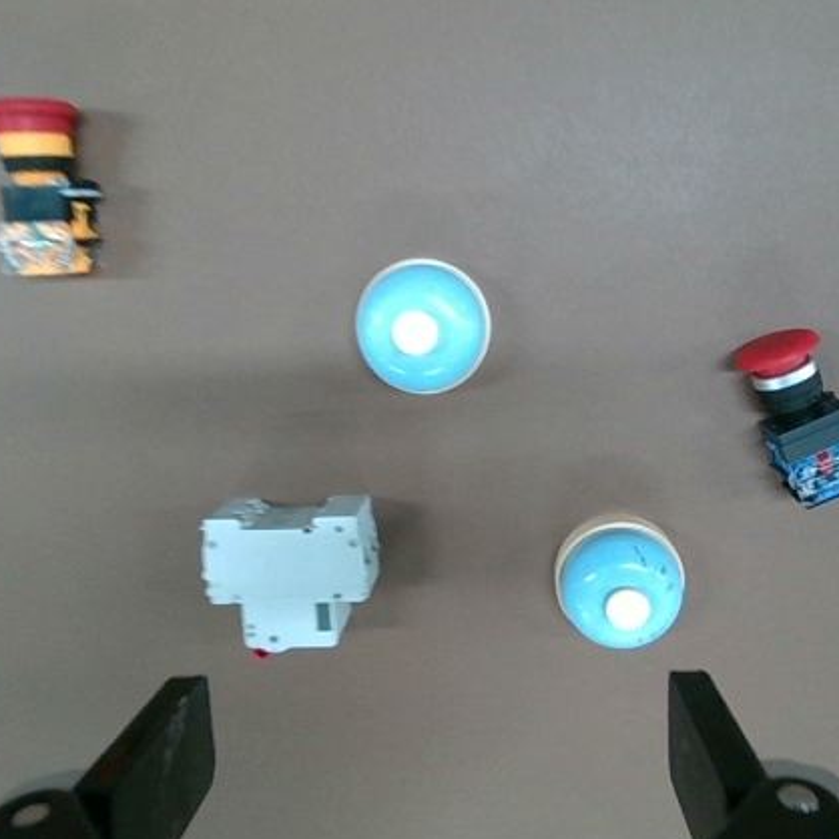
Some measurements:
The estimated width of the blue dome bell is 62 mm.
The distance from the camera to the blue dome bell is 361 mm.
